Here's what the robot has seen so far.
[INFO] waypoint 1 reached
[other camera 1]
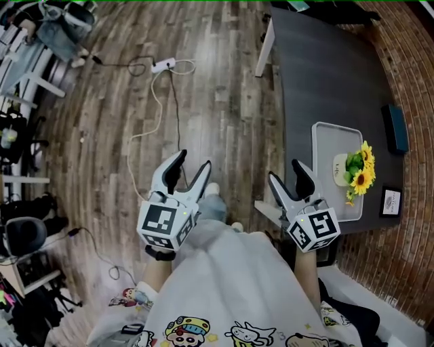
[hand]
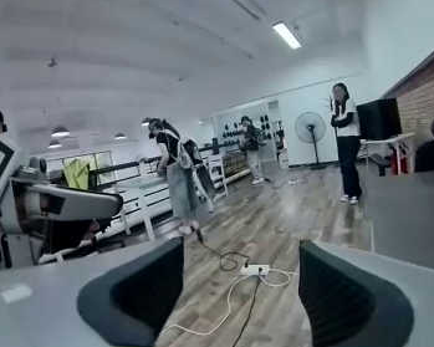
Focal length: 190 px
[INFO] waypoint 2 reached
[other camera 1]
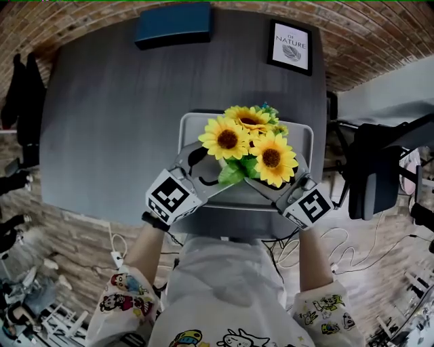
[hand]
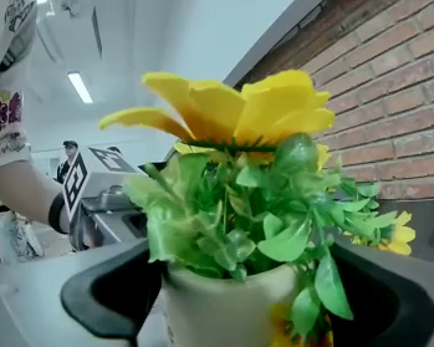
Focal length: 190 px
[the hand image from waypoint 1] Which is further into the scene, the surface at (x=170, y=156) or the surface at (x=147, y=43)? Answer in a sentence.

It would be the surface at (x=147, y=43).

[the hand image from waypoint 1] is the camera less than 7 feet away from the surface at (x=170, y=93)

No

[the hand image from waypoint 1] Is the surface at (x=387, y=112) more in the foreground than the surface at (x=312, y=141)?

Yes

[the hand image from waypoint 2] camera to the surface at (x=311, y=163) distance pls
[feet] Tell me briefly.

Looks like 0.3 feet.

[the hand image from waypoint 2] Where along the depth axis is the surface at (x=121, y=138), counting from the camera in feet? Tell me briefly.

About 13.5 feet from the camera.

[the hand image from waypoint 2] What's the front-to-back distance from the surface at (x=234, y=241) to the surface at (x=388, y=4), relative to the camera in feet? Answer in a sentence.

I'd say 0.5 feet.

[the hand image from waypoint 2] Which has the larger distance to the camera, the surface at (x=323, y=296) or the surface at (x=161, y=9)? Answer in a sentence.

That's the surface at (x=161, y=9).

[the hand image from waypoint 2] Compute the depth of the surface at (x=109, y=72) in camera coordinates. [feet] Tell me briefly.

9.5 feet.

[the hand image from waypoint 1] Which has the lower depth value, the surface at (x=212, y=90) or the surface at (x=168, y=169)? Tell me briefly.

The surface at (x=168, y=169), I think.

